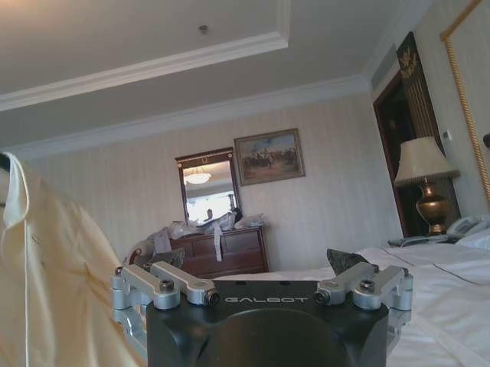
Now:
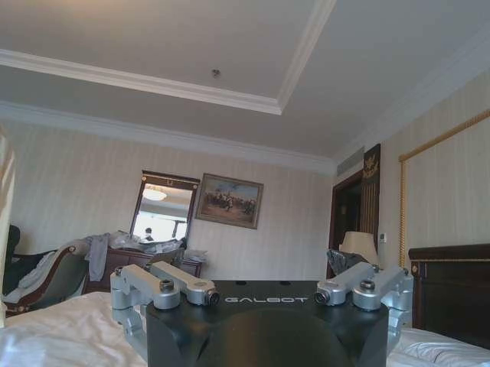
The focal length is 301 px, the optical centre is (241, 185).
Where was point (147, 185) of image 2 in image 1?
[186, 170]
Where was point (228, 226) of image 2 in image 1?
[276, 183]
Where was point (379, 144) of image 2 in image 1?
[411, 33]
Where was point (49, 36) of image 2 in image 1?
[37, 62]
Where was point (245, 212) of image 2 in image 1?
[288, 162]
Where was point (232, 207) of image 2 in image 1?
[273, 163]
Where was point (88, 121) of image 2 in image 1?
[110, 131]
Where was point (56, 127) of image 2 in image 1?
[86, 147]
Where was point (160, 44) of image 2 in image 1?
[136, 23]
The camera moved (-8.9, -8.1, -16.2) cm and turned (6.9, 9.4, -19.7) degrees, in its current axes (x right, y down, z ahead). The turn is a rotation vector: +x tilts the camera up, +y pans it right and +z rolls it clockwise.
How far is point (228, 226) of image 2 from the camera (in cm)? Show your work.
Match in image 1: (276, 183)
Lens distortion: small
Without the rotation = (276, 183) rotated by (-6.9, -9.4, 19.7) degrees = (220, 222)
Shift in x = 220 - 228 = -8 px, too small to triangulate
Estimated depth ~ 388.3 cm
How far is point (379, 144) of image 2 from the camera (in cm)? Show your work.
Match in image 1: (411, 33)
Lens distortion: small
Without the rotation = (411, 33) rotated by (-6.9, -9.4, 19.7) degrees = (376, 135)
Shift in y = 135 - 144 = -9 px, too small to triangulate
Estimated depth ~ 302.2 cm
